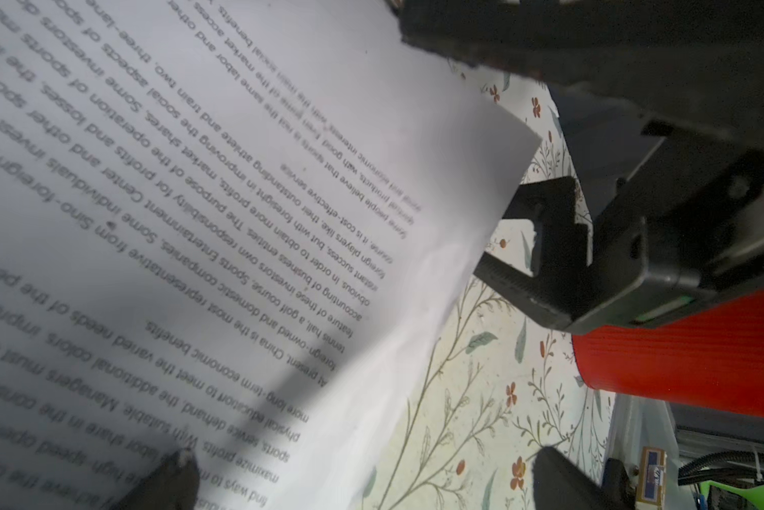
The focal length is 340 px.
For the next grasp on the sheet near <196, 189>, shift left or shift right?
left
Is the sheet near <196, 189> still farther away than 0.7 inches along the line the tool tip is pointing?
yes
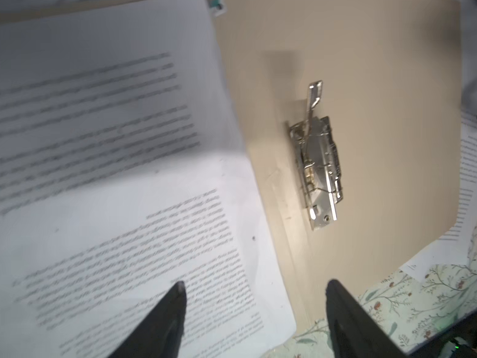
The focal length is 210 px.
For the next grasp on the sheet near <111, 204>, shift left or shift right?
left
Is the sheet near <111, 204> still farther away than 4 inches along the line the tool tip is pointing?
no
